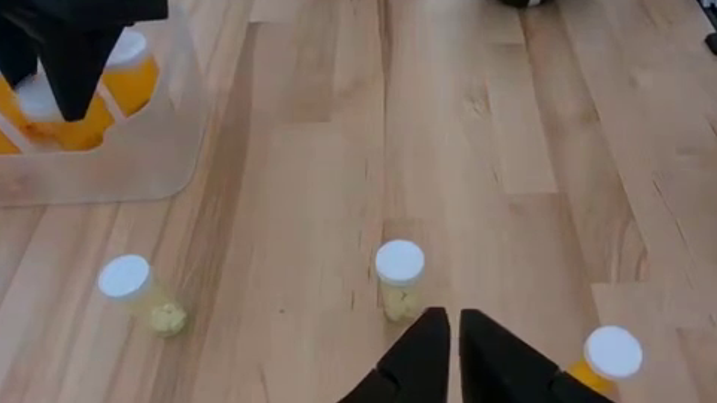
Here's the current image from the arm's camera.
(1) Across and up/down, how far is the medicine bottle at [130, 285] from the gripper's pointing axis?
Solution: Left 16.3 cm and down 4.9 cm.
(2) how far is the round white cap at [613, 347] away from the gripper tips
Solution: About 15.7 cm.
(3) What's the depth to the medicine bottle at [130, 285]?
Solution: About 25.6 cm.
